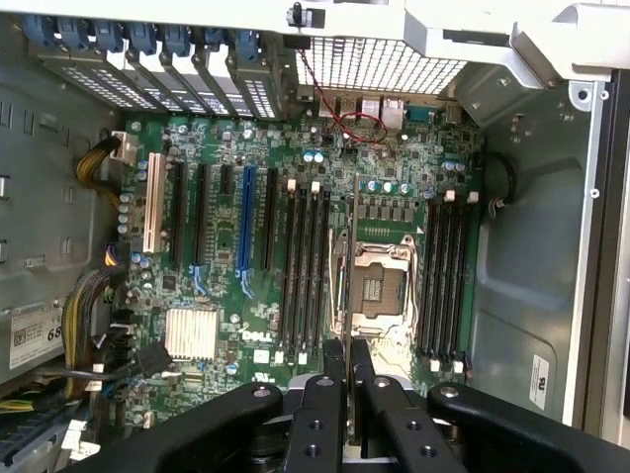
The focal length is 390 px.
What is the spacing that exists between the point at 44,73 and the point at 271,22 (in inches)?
6.44

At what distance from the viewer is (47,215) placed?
0.870 ft

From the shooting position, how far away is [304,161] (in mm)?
346

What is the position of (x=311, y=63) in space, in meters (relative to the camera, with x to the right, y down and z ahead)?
(-0.003, -0.117, 0.264)

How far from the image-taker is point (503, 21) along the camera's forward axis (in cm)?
21.1

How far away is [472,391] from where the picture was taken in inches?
4.10

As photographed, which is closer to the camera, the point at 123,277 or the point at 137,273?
the point at 123,277

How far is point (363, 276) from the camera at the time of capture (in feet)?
1.130

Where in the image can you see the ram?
[353, 255]

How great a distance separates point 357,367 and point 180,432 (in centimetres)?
6.3

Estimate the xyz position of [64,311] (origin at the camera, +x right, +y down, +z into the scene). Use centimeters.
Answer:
(-17.1, 5.1, 26.2)

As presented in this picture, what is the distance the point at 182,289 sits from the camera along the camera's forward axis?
1.140ft

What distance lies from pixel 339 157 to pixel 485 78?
0.446ft

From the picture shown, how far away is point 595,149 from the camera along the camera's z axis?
198 millimetres

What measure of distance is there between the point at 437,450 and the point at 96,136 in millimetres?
338

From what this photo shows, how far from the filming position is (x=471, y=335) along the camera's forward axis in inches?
13.47

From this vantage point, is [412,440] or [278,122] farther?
[278,122]

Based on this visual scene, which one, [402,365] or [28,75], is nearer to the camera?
[28,75]

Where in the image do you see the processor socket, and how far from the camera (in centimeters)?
(379, 286), 34.5 centimeters
